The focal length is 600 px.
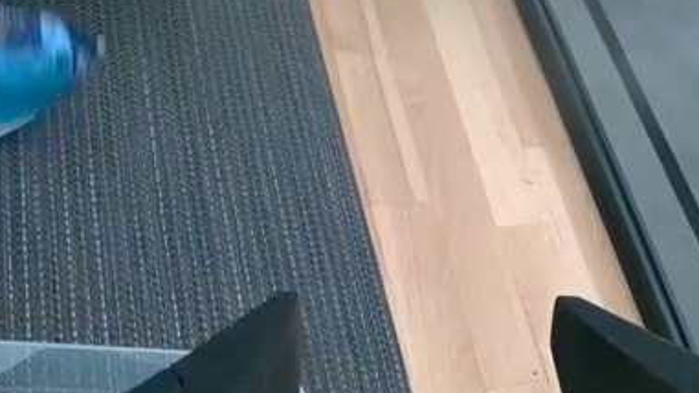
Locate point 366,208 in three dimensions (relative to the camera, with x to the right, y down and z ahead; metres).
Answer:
(0.011, 0.008, 0.399)

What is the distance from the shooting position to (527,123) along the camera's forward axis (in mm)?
485

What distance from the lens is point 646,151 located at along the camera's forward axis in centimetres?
172.1

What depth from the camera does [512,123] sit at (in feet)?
1.57

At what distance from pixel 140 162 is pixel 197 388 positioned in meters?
0.31

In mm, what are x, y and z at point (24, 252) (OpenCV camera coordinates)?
(-171, 30, 317)

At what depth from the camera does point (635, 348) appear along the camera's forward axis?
0.08 m

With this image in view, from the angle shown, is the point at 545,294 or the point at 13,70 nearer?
the point at 13,70

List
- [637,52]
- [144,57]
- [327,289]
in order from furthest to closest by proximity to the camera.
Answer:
[637,52], [144,57], [327,289]

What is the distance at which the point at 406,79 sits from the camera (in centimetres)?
46.5

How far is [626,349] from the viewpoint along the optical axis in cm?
7.9

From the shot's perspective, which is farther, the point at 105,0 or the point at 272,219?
the point at 105,0

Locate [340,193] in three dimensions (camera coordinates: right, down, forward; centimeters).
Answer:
(-0.6, -0.2, 39.7)

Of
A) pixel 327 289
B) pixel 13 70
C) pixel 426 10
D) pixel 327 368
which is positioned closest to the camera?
pixel 13 70

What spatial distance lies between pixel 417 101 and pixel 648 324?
0.24 meters

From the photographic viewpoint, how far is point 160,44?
40.7 cm

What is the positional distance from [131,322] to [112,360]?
0.06 metres

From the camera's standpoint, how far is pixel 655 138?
1758 mm

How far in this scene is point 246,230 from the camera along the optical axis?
364 mm

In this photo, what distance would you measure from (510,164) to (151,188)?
26.3cm

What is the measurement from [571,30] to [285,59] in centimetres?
180.5

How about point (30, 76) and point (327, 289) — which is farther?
point (327, 289)

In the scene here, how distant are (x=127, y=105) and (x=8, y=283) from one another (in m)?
0.13
